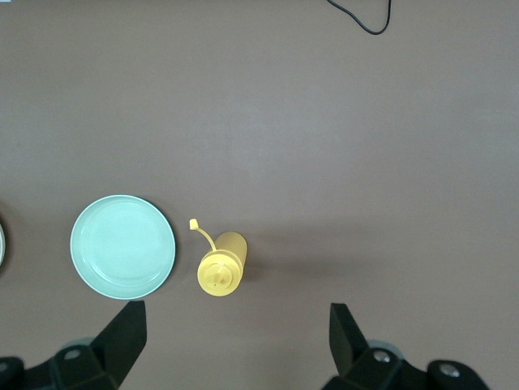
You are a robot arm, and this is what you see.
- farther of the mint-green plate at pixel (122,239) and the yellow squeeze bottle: The mint-green plate.
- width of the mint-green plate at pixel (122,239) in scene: 19.5 cm.
